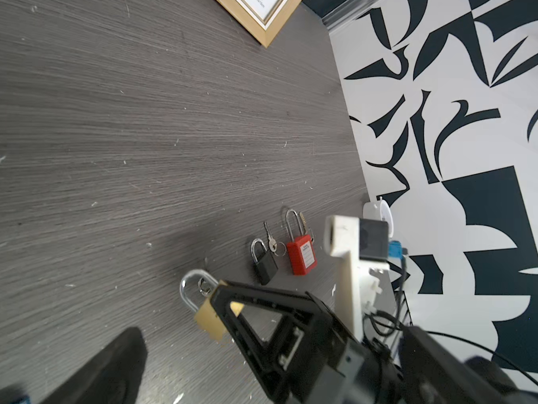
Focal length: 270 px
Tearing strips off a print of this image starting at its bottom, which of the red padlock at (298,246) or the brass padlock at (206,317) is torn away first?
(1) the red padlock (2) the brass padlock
2
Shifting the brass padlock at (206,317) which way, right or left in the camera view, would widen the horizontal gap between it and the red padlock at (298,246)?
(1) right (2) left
2
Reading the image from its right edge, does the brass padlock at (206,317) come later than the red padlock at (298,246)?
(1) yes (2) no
1
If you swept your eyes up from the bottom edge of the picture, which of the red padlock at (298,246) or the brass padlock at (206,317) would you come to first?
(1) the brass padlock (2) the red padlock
1
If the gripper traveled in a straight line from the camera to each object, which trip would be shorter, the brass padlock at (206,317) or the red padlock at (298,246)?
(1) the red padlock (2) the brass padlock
2
